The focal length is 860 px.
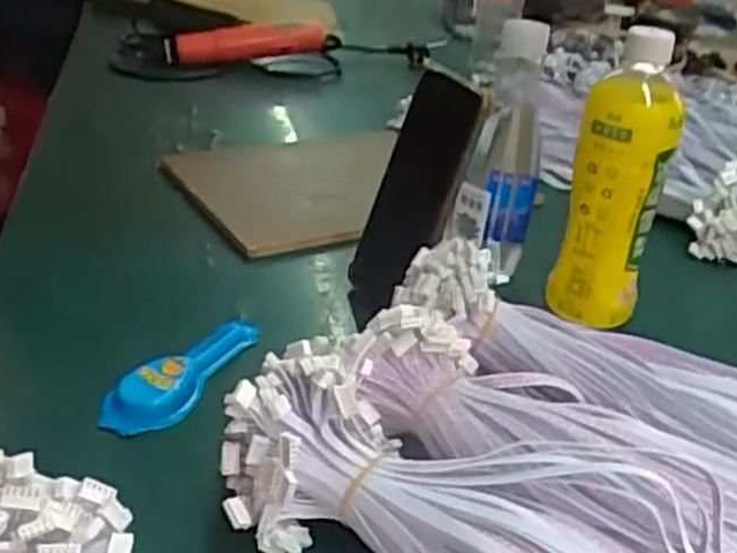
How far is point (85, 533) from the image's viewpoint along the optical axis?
1.079 feet

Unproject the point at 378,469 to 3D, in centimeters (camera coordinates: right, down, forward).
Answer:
(0.5, 8.9, 39.7)

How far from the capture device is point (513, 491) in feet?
1.234

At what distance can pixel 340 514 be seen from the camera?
0.402 m

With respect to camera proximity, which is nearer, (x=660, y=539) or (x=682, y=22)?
(x=660, y=539)

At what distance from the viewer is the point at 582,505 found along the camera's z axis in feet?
1.228

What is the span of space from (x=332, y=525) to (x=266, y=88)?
0.916 m

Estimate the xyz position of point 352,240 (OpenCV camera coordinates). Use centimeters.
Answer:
(-1.2, -2.9, 69.6)

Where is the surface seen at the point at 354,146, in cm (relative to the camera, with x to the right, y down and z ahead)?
(-1.4, -13.1, 87.2)

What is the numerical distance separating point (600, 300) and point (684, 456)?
190mm

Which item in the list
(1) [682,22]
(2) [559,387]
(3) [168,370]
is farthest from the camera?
(1) [682,22]

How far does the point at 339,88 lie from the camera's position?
4.108ft

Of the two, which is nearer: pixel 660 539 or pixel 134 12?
pixel 660 539

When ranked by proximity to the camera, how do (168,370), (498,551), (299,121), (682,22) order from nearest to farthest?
(498,551), (168,370), (299,121), (682,22)

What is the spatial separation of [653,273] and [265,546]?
1.447 feet

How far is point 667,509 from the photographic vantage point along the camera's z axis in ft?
1.238

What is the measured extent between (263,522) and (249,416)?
4.8 cm

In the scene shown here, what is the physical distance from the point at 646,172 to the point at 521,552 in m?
0.293

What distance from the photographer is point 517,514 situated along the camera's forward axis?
0.366 meters

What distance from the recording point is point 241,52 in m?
1.287

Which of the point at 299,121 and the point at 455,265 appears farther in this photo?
the point at 299,121

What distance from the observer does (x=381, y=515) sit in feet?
1.250

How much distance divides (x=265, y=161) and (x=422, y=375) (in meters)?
0.506
